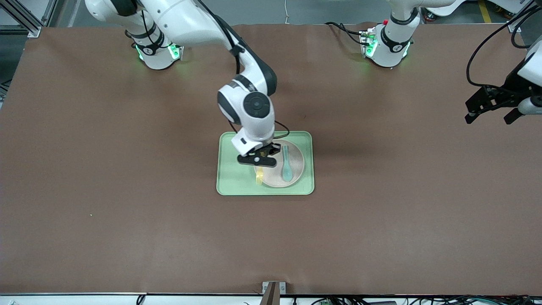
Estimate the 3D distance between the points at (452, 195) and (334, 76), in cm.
68.3
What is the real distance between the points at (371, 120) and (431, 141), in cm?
25.6
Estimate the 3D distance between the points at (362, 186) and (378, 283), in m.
0.345
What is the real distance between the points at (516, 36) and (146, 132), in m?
1.781
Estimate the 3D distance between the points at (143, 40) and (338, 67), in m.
0.848
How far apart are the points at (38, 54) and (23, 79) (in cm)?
15.4
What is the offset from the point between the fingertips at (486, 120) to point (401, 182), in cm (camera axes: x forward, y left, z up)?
43.4, -0.2, -19.2
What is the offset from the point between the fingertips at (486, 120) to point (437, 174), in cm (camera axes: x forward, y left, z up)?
44.4, -14.7, -16.2
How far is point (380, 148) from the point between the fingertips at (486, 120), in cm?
49.5
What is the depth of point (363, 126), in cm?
118.2
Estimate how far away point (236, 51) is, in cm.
74.4
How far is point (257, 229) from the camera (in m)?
1.040
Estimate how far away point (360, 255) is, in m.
0.999
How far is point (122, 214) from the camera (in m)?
1.070
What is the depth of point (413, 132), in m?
1.172
